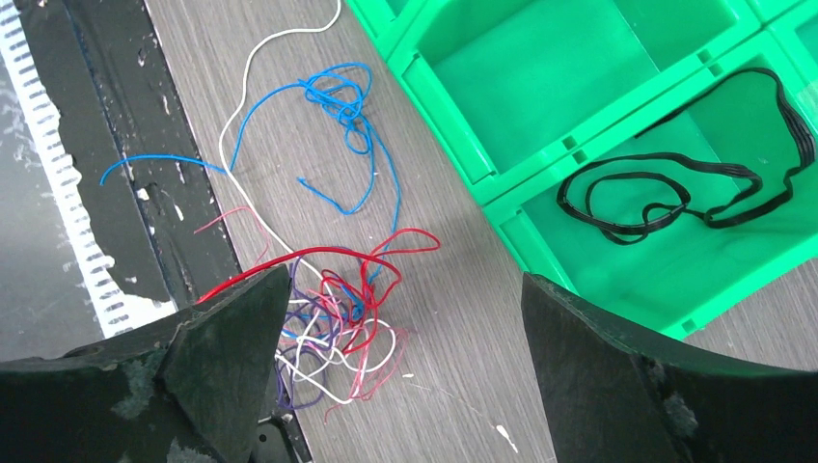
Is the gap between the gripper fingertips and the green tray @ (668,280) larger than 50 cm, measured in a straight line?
Nope.
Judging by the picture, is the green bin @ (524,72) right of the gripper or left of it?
Right.
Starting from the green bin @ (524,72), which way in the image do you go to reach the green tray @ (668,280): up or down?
Down.
